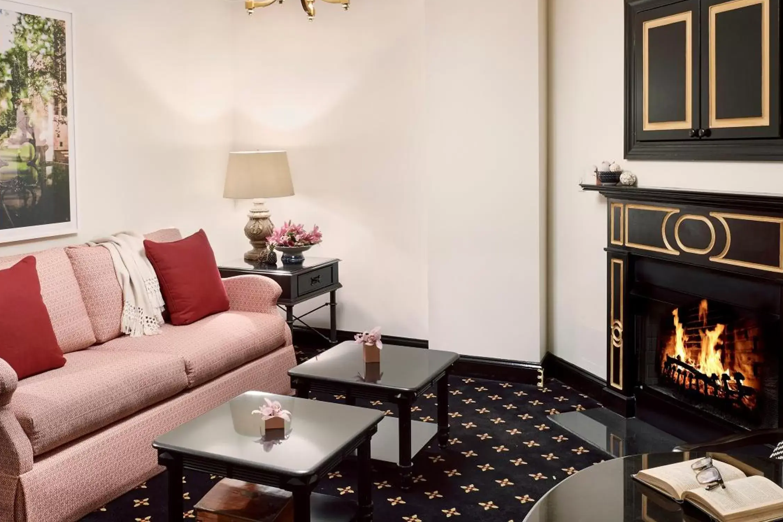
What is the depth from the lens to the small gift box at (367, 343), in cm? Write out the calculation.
Opposite edges: (375, 327), (375, 363)
True size across the line of sight ≈ 17.0 cm
Size in pixels = 363 - 327 = 36 px
Focal length ≈ 720 px
Distance from the camera = focal length * true size / size in pixels = 720 * 17.0 / 36 = 340.0 cm
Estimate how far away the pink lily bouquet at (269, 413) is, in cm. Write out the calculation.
Opposite edges: (261, 405), (285, 428)
True size across the line of sight ≈ 11.9 cm
Size in pixels = sqrt((285 - 261)^2 + (428 - 405)^2) = 33 px
Distance from the camera = focal length * true size / size in pixels = 720 * 11.9 / 33 = 259.6 cm
